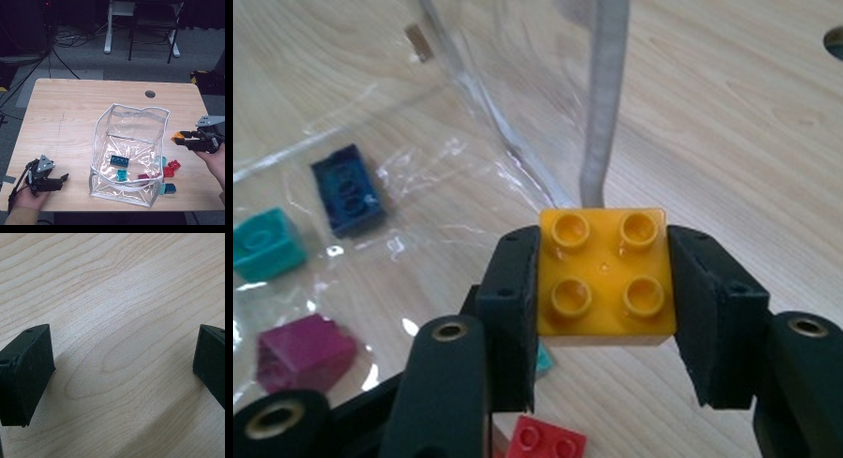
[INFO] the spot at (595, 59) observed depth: 0.115 m
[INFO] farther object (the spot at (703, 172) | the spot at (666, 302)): the spot at (703, 172)
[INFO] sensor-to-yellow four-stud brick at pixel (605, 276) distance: 0.098 m
